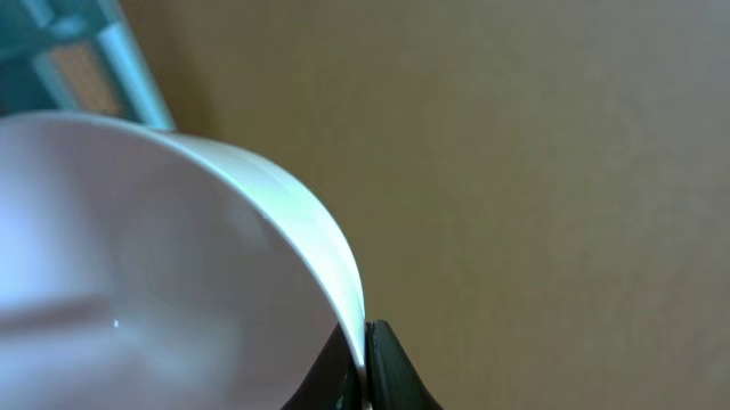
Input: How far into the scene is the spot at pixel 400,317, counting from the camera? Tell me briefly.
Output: 33.7 centimetres.
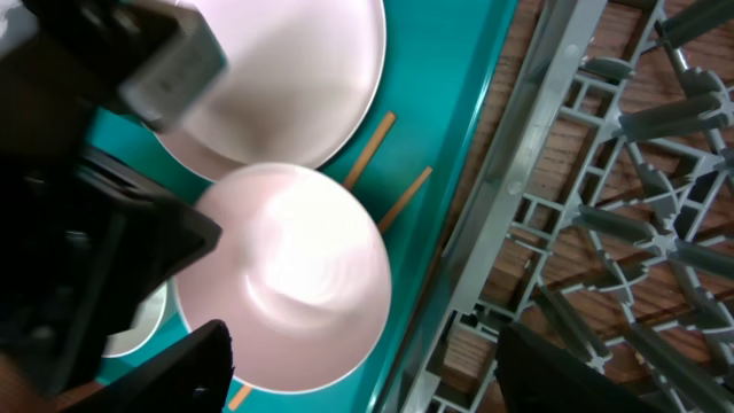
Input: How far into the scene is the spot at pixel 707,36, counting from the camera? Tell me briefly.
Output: 19.9 centimetres.
